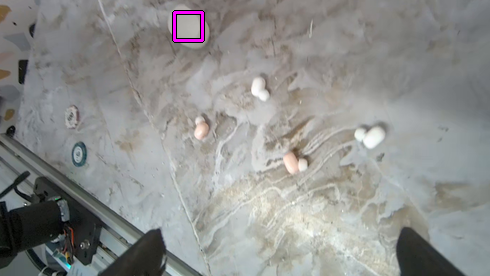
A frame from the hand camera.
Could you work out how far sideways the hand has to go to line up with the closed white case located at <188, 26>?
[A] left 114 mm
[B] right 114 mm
A
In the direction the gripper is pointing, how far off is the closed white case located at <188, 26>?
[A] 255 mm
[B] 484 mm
A
